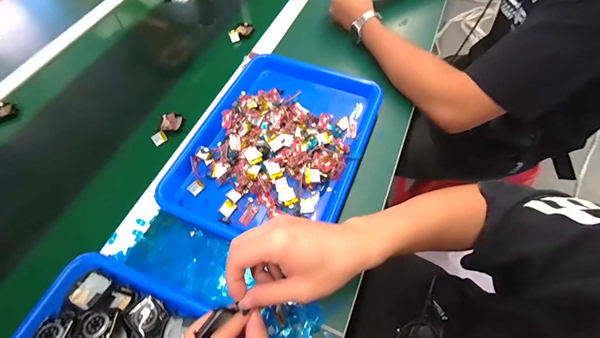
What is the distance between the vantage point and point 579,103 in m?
0.475

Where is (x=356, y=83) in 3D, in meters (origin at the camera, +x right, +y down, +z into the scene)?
(0.099, -0.150, 0.492)

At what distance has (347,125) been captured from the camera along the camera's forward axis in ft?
1.505

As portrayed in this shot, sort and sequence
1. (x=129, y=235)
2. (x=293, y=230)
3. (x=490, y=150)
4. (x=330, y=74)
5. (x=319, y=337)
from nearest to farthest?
(x=293, y=230) → (x=319, y=337) → (x=129, y=235) → (x=330, y=74) → (x=490, y=150)

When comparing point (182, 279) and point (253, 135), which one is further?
point (253, 135)

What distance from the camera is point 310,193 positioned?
0.408m

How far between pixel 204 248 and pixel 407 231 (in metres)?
0.263

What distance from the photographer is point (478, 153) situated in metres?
0.627

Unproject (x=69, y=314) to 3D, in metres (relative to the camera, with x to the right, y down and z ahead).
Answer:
(-0.273, 0.172, 0.334)

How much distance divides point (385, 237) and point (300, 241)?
0.287 ft

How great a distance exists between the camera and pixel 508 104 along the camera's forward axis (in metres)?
0.437

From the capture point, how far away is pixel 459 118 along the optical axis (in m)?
0.432

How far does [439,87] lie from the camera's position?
1.419ft

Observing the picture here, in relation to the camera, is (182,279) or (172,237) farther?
(172,237)

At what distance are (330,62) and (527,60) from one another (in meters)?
0.429

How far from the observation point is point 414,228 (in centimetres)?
28.8

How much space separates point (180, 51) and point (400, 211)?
1.233 meters

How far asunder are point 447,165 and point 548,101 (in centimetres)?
28.7

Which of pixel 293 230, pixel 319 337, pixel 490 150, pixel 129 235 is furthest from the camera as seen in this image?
pixel 490 150

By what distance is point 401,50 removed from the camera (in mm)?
482

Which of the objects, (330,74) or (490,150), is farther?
(490,150)

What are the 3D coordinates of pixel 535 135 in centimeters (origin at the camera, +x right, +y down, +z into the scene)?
(44.3, -6.3, 53.2)
